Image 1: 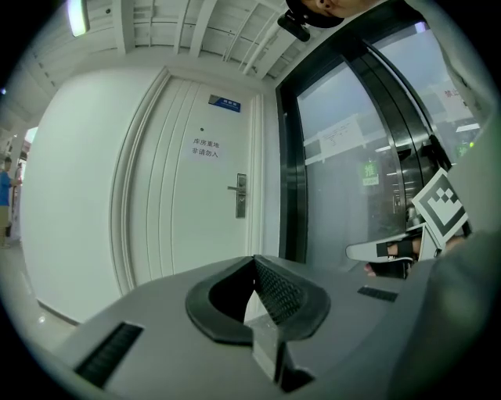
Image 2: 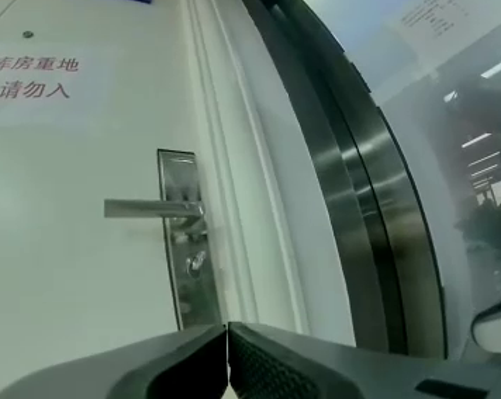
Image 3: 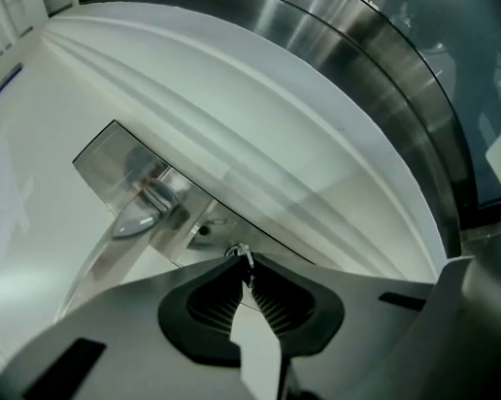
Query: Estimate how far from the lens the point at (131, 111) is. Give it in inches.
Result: 4.4
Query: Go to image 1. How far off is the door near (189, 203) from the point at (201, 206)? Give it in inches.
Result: 3.3
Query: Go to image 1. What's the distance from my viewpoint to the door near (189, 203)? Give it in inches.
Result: 28.0
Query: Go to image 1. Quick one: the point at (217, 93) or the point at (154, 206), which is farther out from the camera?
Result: point at (217, 93)
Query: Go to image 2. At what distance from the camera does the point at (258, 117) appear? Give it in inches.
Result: 17.4
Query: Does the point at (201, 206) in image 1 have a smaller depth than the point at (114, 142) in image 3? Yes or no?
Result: No
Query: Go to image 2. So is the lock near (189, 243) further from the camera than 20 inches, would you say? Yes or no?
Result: No
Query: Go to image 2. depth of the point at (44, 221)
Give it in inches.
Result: 8.2
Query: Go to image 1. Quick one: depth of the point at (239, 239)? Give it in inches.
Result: 32.8
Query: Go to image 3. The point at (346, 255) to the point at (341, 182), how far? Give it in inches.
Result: 3.2
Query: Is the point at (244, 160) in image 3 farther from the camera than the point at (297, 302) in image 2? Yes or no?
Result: No
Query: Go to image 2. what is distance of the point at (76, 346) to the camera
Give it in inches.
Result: 6.9
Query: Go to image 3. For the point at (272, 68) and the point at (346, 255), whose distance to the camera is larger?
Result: point at (346, 255)
